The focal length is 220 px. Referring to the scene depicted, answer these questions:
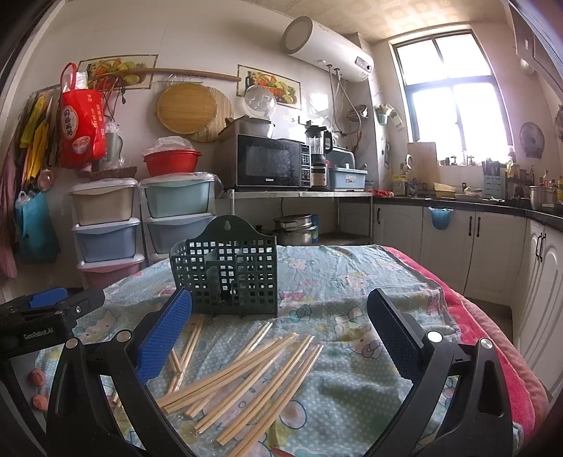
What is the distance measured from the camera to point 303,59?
4.548 ft

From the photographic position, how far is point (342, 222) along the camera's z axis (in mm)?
1867

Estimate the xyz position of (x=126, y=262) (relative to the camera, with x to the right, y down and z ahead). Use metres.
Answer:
(-0.637, 0.132, 0.728)

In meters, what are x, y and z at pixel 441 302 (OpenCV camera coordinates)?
(0.289, 0.127, 0.290)

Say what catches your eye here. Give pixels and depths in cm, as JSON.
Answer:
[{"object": "microwave", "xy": [267, 162], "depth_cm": 104.8}]

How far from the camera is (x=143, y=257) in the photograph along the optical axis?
801 millimetres

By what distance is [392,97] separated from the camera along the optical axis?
171.1 cm

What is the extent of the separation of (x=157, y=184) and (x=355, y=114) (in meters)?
1.750

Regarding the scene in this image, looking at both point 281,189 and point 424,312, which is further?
point 281,189

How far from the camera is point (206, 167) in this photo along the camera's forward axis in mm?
1201

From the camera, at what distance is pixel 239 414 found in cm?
14.2

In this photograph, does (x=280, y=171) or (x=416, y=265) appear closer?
(x=416, y=265)

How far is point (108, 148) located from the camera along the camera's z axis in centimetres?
80.0

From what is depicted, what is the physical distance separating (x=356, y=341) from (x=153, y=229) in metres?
0.868

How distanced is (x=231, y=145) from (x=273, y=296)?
861 millimetres

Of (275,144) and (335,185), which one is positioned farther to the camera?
(335,185)

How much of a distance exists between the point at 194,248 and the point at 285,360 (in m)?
0.260

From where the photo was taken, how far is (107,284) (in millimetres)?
688
